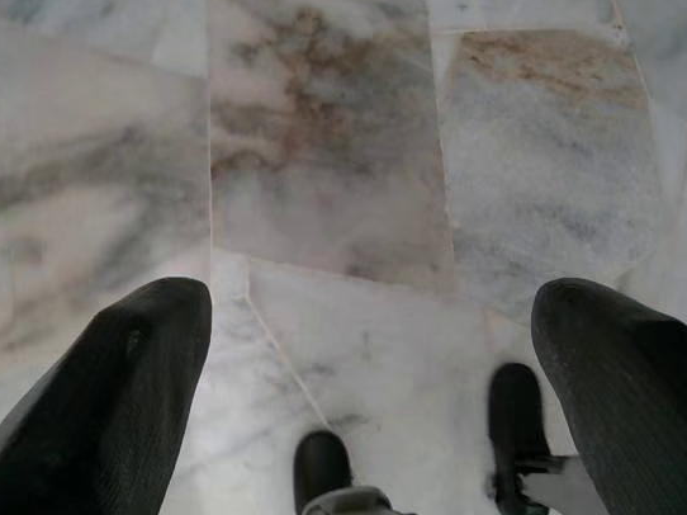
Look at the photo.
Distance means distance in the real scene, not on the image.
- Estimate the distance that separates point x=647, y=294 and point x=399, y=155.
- Approx. 39.2 cm
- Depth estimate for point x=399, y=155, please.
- Approx. 70.5 cm
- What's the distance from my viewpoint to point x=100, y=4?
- Approx. 70.1 cm
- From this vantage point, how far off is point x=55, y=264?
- Approx. 64.2 cm
